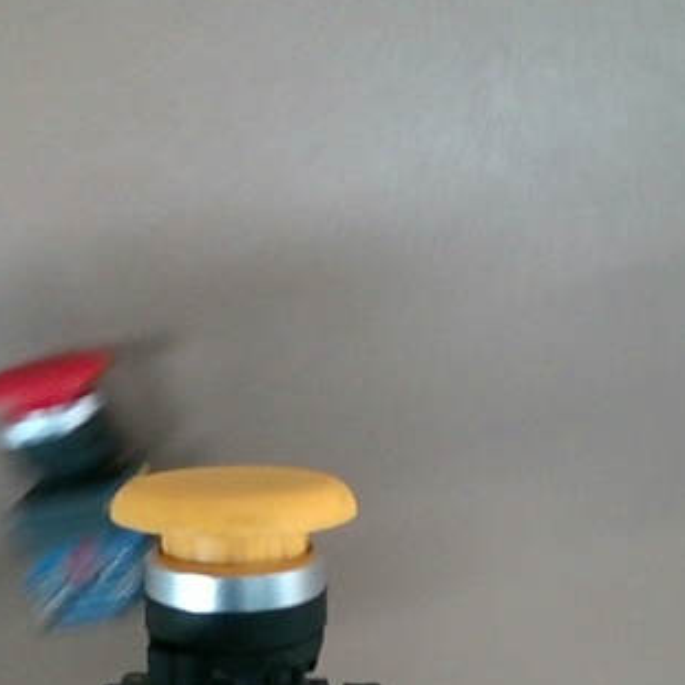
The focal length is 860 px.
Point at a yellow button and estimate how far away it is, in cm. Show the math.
Pixel: (226, 513)
Edges: (111, 517), (354, 517)
Size in the image = 354 - 111 = 243 px
True size: about 4.0 cm
Depth = focal length * true size / size in the image = 860 * 4.0 / 243 = 14.2 cm
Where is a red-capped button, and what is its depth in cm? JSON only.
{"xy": [23, 390], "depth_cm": 25.0}
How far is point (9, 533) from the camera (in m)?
0.290
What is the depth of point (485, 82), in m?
0.252
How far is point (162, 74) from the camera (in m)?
0.254
